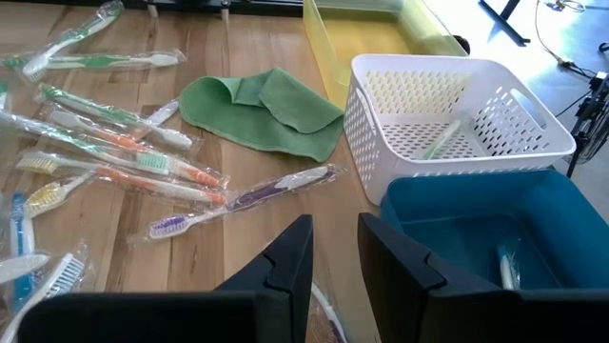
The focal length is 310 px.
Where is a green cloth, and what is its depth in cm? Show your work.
Position in the image: (261, 110)
Endpoints: (191, 83), (340, 133)
Size in pixels = √((340 - 191)² + (133 - 83)²) = 157 px
Real size ≈ 17.6 cm
Depth = focal length · real size / size in pixels = 310 · 17.6 / 157 = 34.8 cm
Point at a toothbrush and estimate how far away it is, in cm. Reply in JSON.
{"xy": [172, 227], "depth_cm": 25.5}
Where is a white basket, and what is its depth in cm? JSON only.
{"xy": [411, 90], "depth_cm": 36.5}
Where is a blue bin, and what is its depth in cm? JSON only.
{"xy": [466, 213], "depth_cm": 31.1}
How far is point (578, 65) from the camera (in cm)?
237.7
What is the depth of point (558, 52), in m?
2.459
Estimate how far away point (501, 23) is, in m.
2.658
